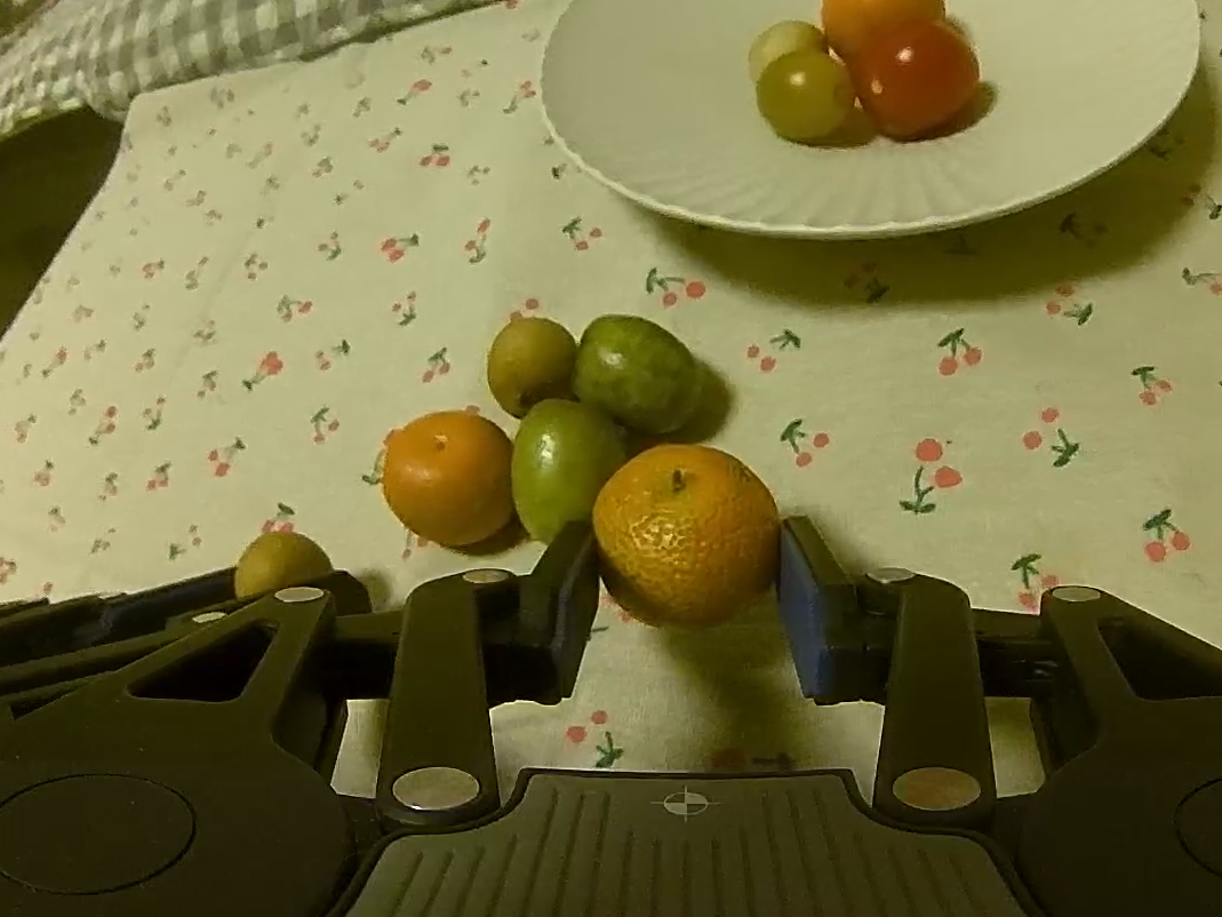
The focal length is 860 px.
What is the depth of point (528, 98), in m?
0.321
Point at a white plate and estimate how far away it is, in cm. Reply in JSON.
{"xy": [1084, 26], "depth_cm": 24.1}
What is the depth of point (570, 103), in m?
0.254
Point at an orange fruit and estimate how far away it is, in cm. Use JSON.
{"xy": [684, 521], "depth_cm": 12.7}
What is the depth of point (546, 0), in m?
0.371
